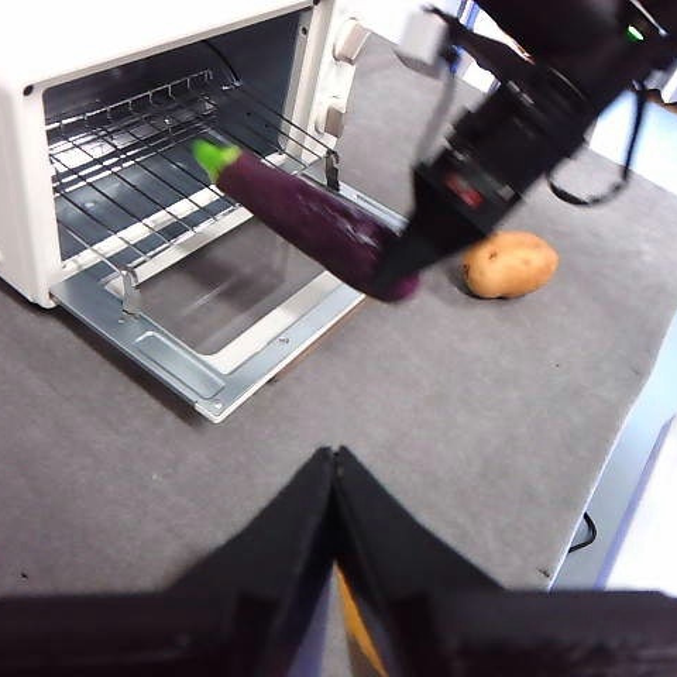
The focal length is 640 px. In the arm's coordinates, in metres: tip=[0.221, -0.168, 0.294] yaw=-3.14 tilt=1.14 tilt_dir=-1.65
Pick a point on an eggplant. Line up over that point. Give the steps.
Eggplant: pixel (326, 226)
Where the gripper would land: below the picture
Offset right in the picture ~ 0.016 m
Offset up in the picture ~ 0.251 m
Picture right, in the arm's axes = (cos(yaw), sin(yaw)) = (cos(-3.14), sin(-3.14)) = (-1.000, -0.002)
Picture up, in the arm's axes = (-sin(yaw), cos(yaw)) = (0.002, -1.000)
Move = offset right * picture right + offset up * picture up = 0.016 * (-1.000, -0.002) + 0.251 * (0.002, -1.000) = (-0.015, -0.251) m
Target = tip + move = (0.221, -0.168) + (-0.015, -0.251) = (0.206, -0.419) m
Distance to move = sqrt((-0.015)**2 + (-0.251)**2) = 0.251 m
Lined up already (within 0.02 m)? 0.251 >= 0.02, so no
